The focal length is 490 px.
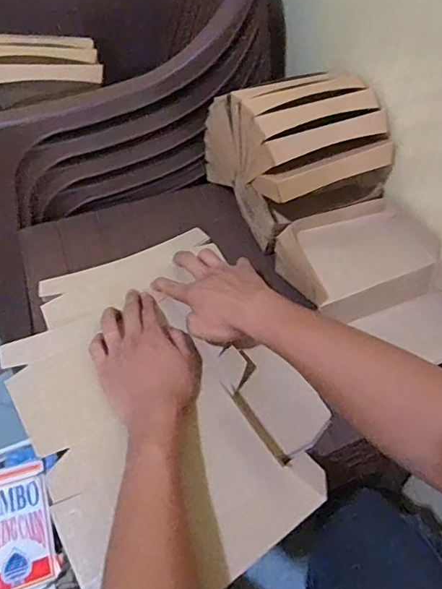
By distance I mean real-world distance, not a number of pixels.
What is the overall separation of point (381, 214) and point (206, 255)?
25.2cm

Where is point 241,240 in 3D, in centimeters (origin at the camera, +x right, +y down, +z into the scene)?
(3.0, -7.9, 69.9)

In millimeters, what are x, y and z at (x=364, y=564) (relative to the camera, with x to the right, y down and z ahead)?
(162, 300, 585)

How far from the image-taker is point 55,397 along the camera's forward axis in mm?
550

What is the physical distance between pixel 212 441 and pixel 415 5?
1.828 ft

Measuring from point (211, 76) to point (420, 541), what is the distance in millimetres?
663

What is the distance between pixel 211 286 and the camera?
1.842 ft

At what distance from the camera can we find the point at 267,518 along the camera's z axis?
1.629 ft

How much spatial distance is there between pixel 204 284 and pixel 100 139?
0.333 meters

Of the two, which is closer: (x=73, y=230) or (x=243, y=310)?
(x=243, y=310)

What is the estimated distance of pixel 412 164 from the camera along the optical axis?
627 millimetres

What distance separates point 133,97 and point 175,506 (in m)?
0.566

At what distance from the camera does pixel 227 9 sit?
0.662m

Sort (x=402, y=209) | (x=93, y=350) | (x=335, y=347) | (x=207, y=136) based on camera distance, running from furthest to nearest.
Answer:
(x=207, y=136), (x=402, y=209), (x=93, y=350), (x=335, y=347)

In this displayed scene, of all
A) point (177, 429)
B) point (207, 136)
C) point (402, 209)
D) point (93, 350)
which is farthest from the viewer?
point (207, 136)

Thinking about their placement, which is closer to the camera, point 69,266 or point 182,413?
point 182,413

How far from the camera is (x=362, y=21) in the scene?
62.7cm

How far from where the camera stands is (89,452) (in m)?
0.523

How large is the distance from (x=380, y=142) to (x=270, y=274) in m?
0.236

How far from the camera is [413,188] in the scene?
0.638 m

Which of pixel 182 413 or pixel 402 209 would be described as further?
pixel 402 209

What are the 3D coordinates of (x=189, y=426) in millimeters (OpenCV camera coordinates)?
(-32, 133, 521)

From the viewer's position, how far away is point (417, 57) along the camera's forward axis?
56.7cm
